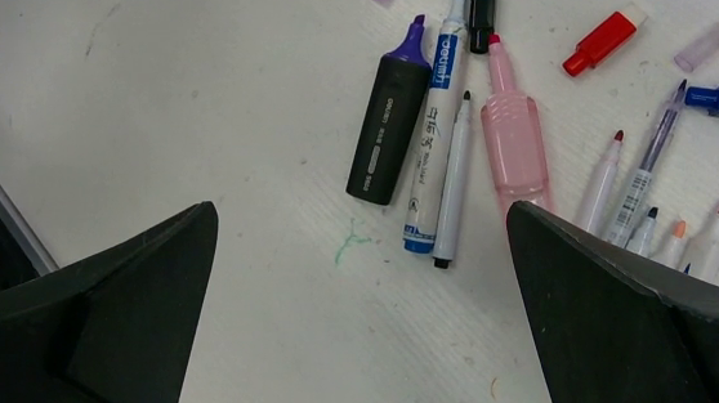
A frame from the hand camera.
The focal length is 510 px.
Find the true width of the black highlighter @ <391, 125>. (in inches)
1.0 inches
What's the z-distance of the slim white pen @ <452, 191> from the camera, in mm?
247 millimeters
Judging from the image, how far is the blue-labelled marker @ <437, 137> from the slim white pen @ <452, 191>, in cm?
2.7 centimeters
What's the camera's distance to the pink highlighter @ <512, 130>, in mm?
235 millimeters
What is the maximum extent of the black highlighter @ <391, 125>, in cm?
9.8 centimeters
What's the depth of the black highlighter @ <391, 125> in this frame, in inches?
10.0 inches
